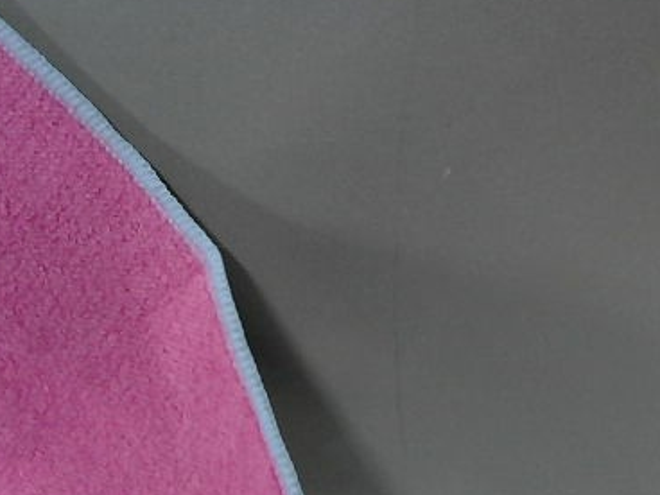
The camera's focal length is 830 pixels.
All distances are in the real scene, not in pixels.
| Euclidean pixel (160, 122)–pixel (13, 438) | 11.3 centimeters. |
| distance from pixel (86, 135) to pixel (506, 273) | 12.6 centimeters. |
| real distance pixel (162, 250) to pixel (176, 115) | 3.9 centimeters. |
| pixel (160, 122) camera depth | 23.5 centimeters. |
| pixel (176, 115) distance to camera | 23.3 centimeters. |
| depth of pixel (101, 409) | 25.2 centimeters. |
